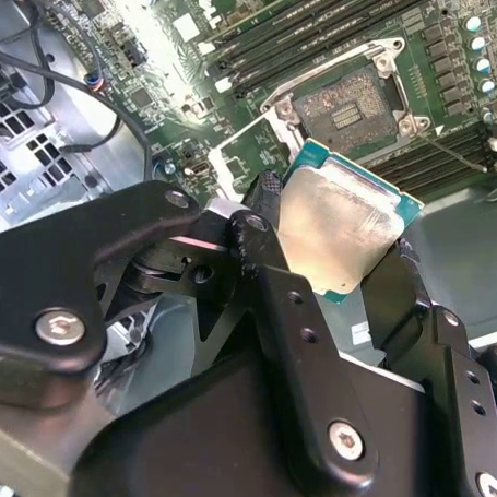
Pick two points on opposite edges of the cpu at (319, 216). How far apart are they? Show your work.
Physical size ≈ 4.2 cm
Edge pixels: (281, 193), (383, 256)
Size in the image = √((383 - 281)² + (256 - 193)²) = 120 px
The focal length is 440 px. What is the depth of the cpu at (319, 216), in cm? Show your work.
Depth = focal length · physical size / size in the image = 440 · 4.2 / 120 = 15.4 cm
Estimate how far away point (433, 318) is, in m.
0.116
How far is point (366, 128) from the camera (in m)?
0.302
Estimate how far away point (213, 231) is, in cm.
11.1
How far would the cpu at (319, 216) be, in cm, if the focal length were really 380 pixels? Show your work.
Depth = focal length · physical size / size in the image = 380 · 4.2 / 120 = 13.3 cm
